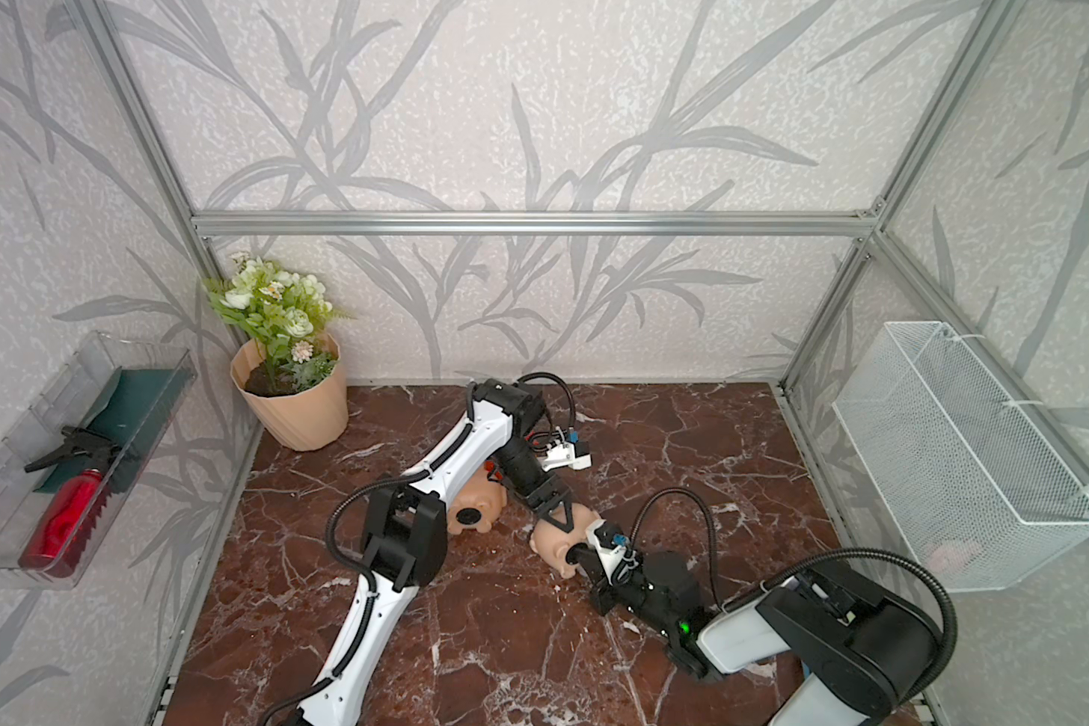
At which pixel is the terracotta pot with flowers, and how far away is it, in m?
(292, 377), 1.001 m
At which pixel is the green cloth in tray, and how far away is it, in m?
(126, 428), 0.725 m
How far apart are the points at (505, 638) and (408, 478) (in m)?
0.364
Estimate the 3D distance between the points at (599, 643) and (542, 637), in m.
0.090
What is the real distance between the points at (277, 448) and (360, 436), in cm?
16.5
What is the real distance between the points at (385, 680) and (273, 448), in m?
0.525
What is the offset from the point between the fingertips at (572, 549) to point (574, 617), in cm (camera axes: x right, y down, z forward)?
0.2, 11.0, -0.3
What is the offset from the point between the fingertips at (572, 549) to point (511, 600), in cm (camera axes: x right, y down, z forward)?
-10.0, 8.9, 1.9
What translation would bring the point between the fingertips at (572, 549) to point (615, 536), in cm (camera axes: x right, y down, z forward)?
4.4, -4.6, -12.6
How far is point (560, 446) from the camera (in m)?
0.894
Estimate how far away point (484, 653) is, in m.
0.859
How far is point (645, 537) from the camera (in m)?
0.992
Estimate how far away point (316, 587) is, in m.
0.924
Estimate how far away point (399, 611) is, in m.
0.683
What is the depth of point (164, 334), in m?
0.923
